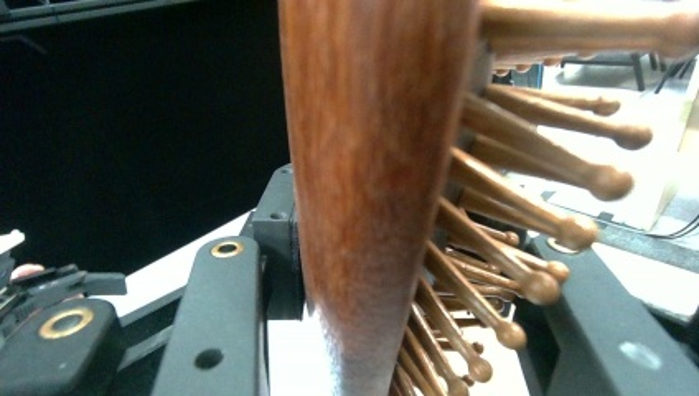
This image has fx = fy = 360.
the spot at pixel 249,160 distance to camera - 1.326 meters
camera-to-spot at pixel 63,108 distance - 0.956 meters
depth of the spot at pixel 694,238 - 1.248 meters
